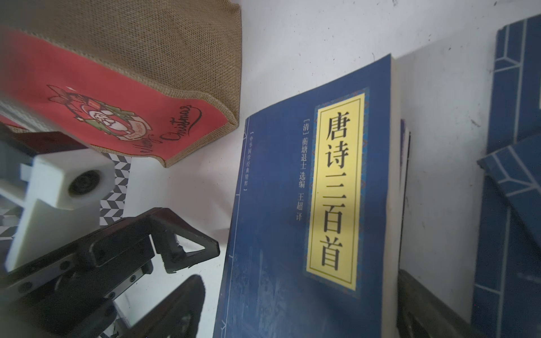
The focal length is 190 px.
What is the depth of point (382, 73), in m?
0.090
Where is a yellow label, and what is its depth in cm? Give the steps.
Position in the image: (333, 235)
Endpoints: (330, 280), (342, 101)
Span in the image = sqrt((342 - 330)^2 + (280 - 101)^2) = 179 px
True span ≈ 8.5 cm
Distance = focal length * true span / span in the image = 190 * 8.5 / 179 = 9.0 cm
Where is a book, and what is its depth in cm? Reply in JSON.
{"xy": [310, 269], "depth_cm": 9.4}
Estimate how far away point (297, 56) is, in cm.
19.2
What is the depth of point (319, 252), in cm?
9.3
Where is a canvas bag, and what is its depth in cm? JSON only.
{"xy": [124, 69], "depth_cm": 16.1}
